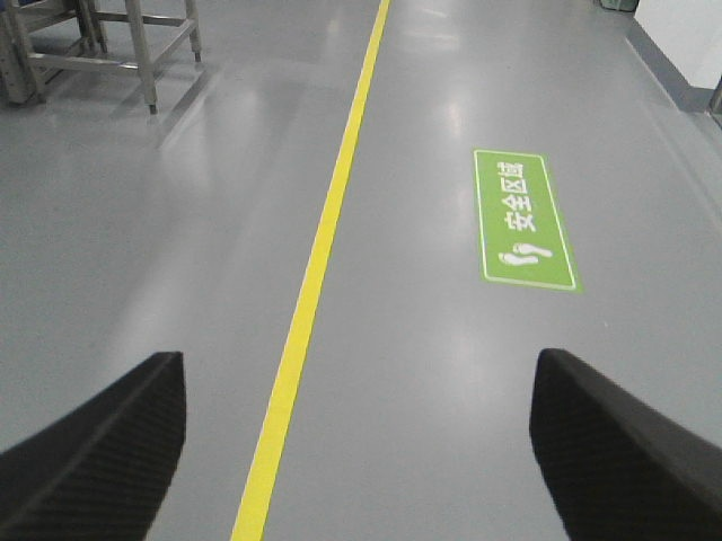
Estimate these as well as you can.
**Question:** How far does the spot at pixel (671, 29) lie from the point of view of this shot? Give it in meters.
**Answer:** The camera is 2.832 m from the spot at pixel (671, 29).

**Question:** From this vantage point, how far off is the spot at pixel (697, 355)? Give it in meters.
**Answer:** Maybe 1.489 m.

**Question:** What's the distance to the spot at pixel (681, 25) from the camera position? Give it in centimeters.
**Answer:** It's roughly 274.2 cm from the lens.

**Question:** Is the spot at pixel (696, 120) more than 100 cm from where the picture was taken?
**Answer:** Yes

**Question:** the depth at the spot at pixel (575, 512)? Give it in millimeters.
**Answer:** 102 mm or so.

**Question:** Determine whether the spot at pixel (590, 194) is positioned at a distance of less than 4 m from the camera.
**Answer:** Yes

